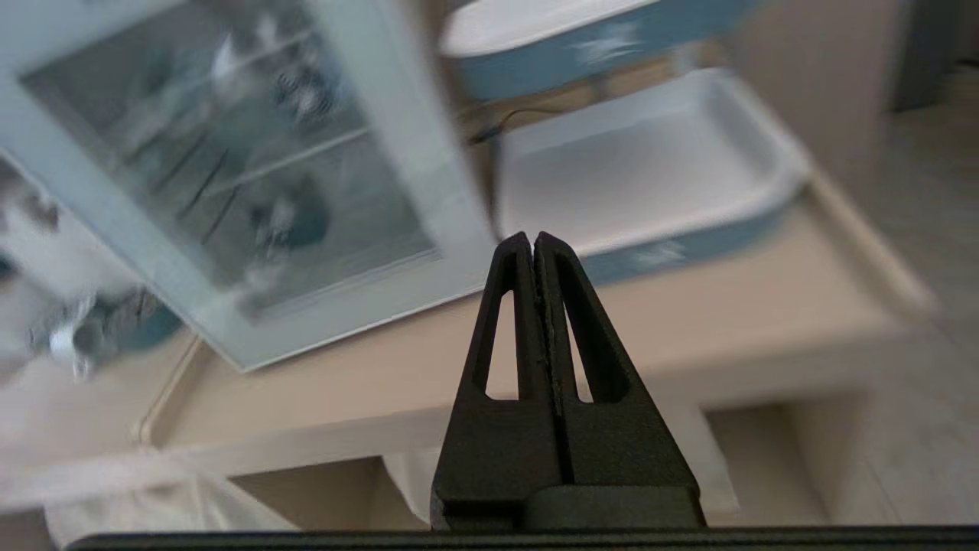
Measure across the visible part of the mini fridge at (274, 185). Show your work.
Physical size ≈ 40.7 cm
Edge pixels: (37, 185), (476, 185)
Size in the image = 476 − 37 = 439 px
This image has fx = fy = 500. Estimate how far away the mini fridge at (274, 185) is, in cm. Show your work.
Depth = focal length × physical size ÷ size in the image = 500 × 40.7 ÷ 439 = 46.4 cm
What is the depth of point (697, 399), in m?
0.500
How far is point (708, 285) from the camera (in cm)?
52.2
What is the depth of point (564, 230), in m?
0.633
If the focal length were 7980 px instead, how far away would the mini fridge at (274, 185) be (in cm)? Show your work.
Depth = focal length × physical size ÷ size in the image = 7980 × 40.7 ÷ 439 = 739.8 cm
